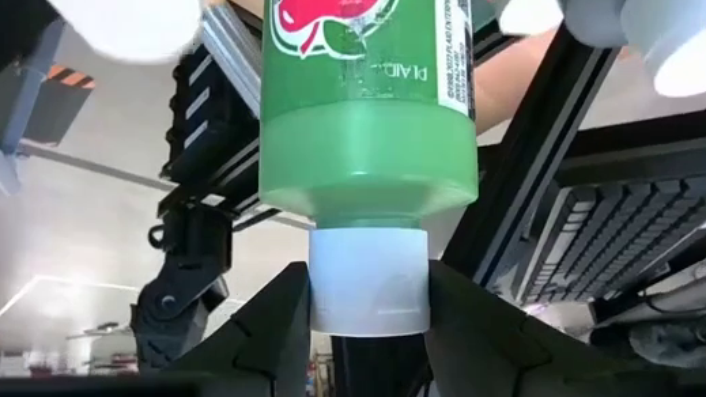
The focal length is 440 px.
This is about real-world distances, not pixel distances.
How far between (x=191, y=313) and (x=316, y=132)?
0.38 meters

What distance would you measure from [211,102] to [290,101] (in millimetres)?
362

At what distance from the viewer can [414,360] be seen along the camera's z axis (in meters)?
0.21

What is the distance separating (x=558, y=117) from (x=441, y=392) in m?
0.14

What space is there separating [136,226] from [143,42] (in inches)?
106.21

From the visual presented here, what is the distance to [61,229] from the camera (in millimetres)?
2426

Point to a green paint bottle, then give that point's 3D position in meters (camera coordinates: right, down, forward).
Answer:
[367, 117], at (0.003, -0.014, 0.080)

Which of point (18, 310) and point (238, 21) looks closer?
point (238, 21)

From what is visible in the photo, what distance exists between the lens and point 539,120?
19.5cm

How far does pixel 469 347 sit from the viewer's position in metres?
0.08

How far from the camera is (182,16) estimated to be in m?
0.08

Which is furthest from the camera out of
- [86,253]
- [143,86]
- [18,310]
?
[18,310]

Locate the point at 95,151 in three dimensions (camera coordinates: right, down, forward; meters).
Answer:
(-1.138, -0.208, 1.908)

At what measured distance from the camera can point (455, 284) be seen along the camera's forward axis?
91 mm

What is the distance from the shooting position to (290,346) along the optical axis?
0.07m

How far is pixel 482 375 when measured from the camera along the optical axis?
72 millimetres

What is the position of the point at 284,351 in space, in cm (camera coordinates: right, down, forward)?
(-1.1, 2.4, 6.9)

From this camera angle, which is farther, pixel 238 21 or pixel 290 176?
pixel 238 21
